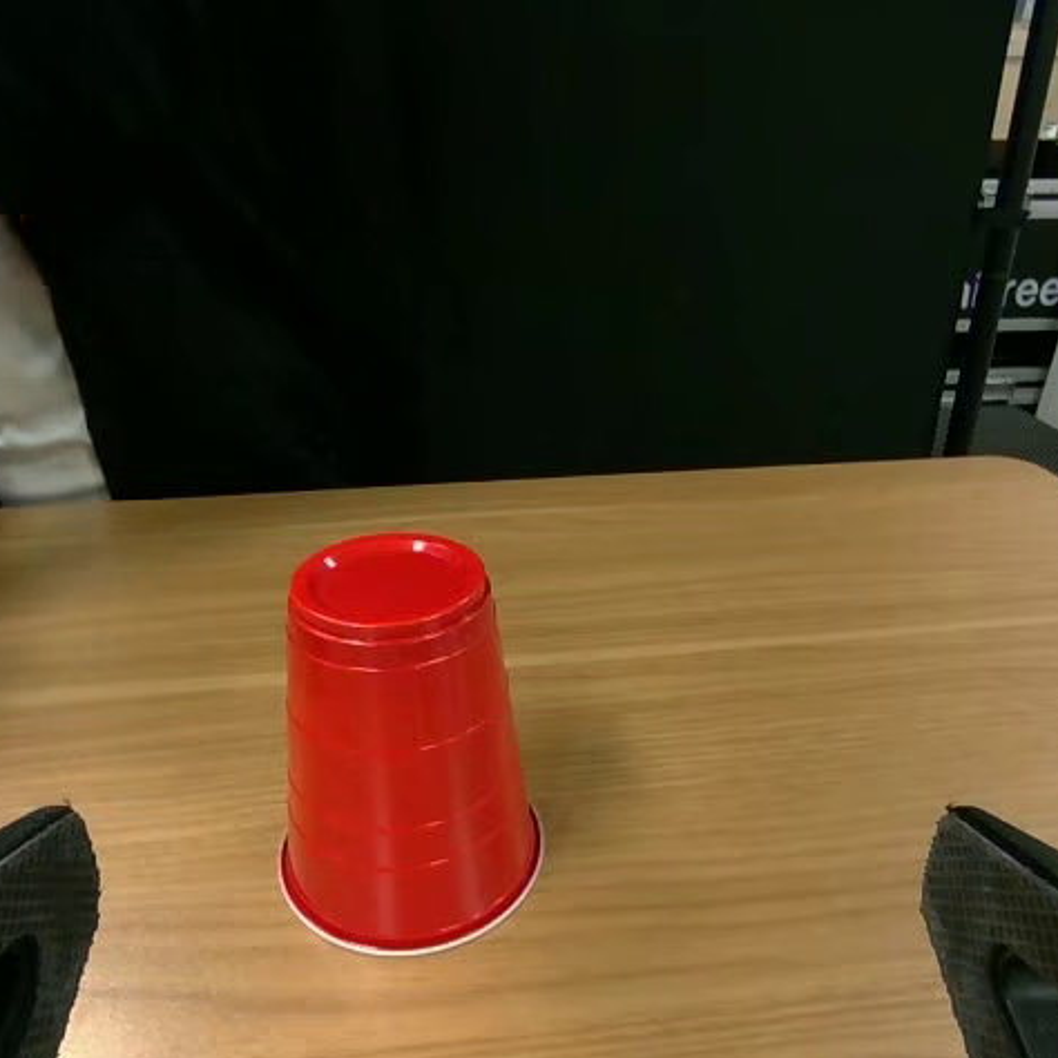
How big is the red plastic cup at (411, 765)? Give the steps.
Physical size ≈ 13.6 cm
Endpoints: (411, 534), (411, 951)
Size in the image = 951 - 534 = 417 px
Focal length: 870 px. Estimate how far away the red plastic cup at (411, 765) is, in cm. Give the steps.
Depth = focal length * physical size / size in the image = 870 * 13.6 / 417 = 28.4 cm
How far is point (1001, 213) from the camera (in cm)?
98.8
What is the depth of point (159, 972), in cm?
27.5
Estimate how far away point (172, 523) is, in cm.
58.4
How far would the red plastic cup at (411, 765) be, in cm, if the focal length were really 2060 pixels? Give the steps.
Depth = focal length * physical size / size in the image = 2060 * 13.6 / 417 = 67.2 cm
